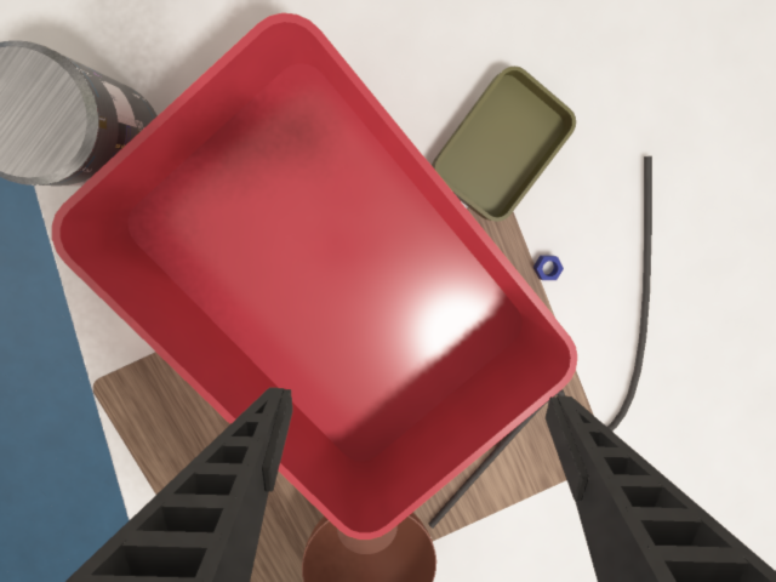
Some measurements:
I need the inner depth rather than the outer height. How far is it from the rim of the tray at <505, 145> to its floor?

0.7 in

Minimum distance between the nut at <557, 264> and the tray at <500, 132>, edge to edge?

1.8 in

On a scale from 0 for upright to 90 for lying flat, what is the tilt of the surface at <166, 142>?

0 degrees

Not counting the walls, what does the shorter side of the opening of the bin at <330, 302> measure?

7.3 in

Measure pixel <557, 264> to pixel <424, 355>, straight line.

5.0 in

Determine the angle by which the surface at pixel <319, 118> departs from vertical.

90 degrees

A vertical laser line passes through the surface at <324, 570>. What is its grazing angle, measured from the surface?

30 degrees

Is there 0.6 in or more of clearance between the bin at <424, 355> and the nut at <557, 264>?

Yes

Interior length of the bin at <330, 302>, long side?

10.7 in

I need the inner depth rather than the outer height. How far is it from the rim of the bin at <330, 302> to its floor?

3.7 in

